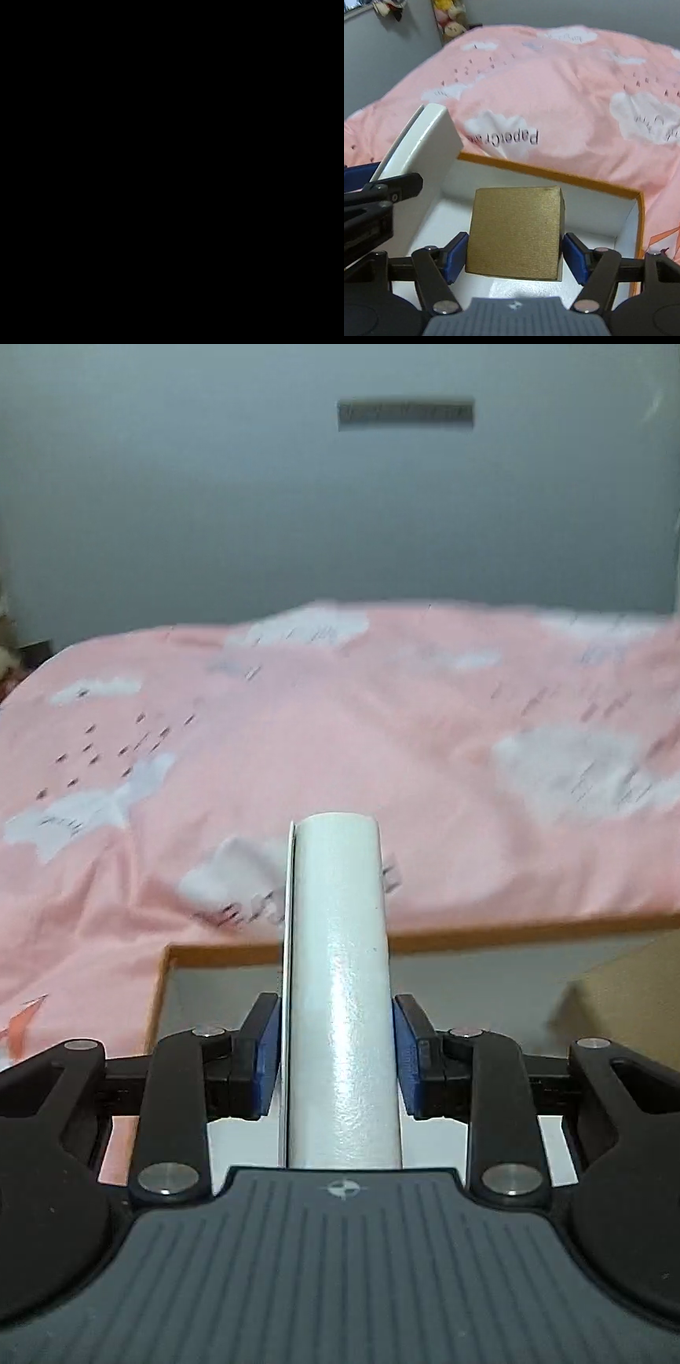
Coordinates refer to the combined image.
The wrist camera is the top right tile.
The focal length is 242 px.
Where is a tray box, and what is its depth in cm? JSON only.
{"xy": [638, 221], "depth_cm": 22.6}
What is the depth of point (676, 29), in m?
1.113
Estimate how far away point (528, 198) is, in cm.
13.8
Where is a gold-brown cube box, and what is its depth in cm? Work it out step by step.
Location: (516, 231)
Edge pixels: (512, 279), (519, 186)
Apparent size = √((519 − 512)² + (279 − 186)²) = 93 px
Physical size ≈ 5.3 cm
Distance = focal length × physical size / apparent size = 242 × 5.3 / 93 = 13.8 cm
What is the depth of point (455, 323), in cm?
4.9
